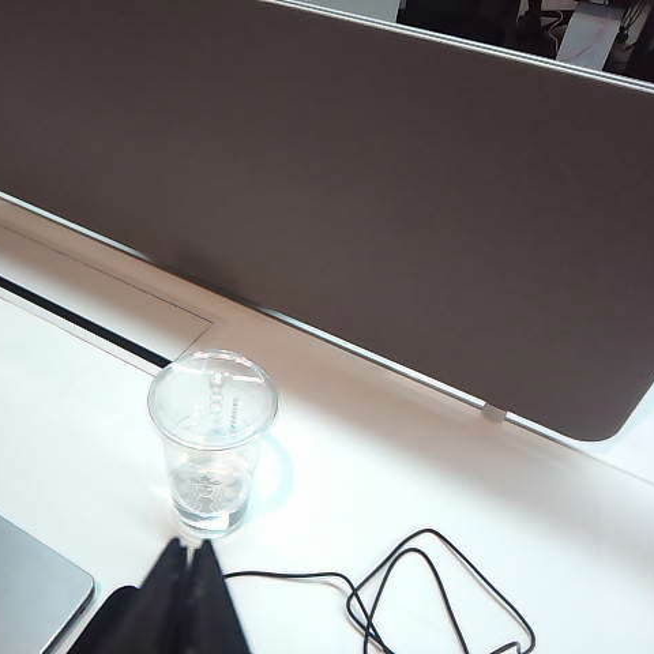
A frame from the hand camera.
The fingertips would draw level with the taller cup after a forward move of 26.0 cm.
